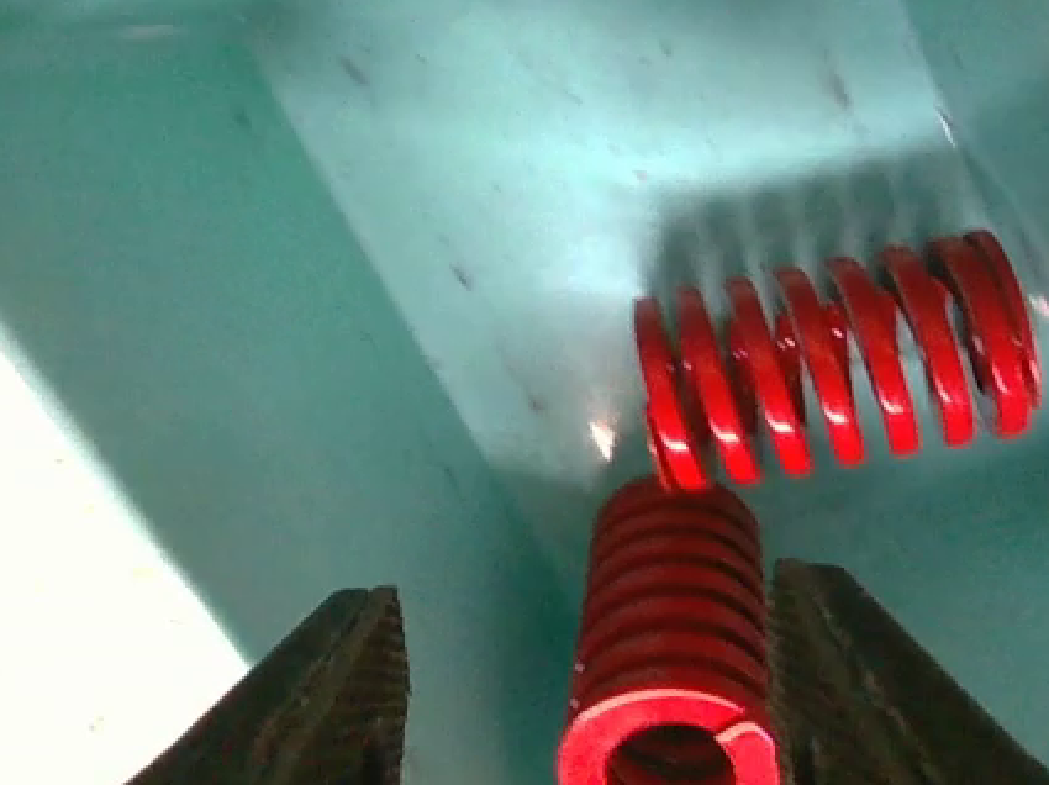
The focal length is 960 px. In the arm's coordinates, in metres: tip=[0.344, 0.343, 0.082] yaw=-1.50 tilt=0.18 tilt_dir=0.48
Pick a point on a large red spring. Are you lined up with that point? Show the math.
Large red spring: pixel (729, 388)
Where the gripper would land: (603, 371)
Offset right in the image ≈ 0.019 m
Offset up in the image ≈ 0.008 m
Image right, in the arm's axes = (cos(yaw), sin(yaw)) = (cos(-1.50), sin(-1.50)) = (0.071, -0.997)
Image up, in the arm's axes = (-sin(yaw), cos(yaw)) = (0.997, 0.071)
Move = offset right * image right + offset up * image up = 0.019 * (0.071, -0.997) + 0.008 * (0.997, 0.071) = (0.009, -0.018) m
New position = tip + move = (0.344, 0.343) + (0.009, -0.018) = (0.353, 0.325) m
Length of the move = sqrt(0.009^2 + (-0.018)^2) = 0.02012 m
Lined up (within 0.02 m)? 0.02012 >= 0.02, so no
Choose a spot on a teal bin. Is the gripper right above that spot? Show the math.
Teal bin: pixel (455, 25)
Where the gripper would land: (603, 371)
Offset right in the image ≈ -0.022 m
Offset up in the image ≈ 0.055 m
Image right, in the arm's axes = (cos(yaw), sin(yaw)) = (cos(-1.50), sin(-1.50)) = (0.071, -0.997)
Image up, in the arm's axes = (-sin(yaw), cos(yaw)) = (0.997, 0.071)
Move = offset right * image right + offset up * image up = -0.022 * (0.071, -0.997) + 0.055 * (0.997, 0.071) = (0.053, 0.026) m
New position = tip + move = (0.344, 0.343) + (0.053, 0.026) = (0.397, 0.369) m
Length of the move = sqrt(0.053^2 + 0.026^2) = 0.059 m
Lined up (within 0.02 m)? 0.059 >= 0.02, so no
